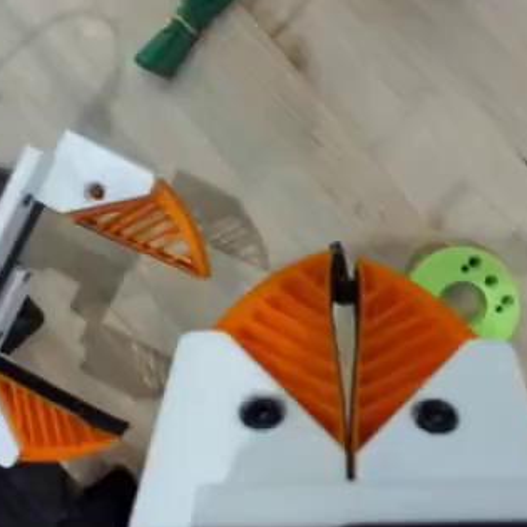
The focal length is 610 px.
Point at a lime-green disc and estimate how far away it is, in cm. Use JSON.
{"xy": [460, 263], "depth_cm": 46.5}
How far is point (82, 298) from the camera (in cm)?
50.1
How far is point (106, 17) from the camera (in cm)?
49.2
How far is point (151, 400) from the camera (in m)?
0.501
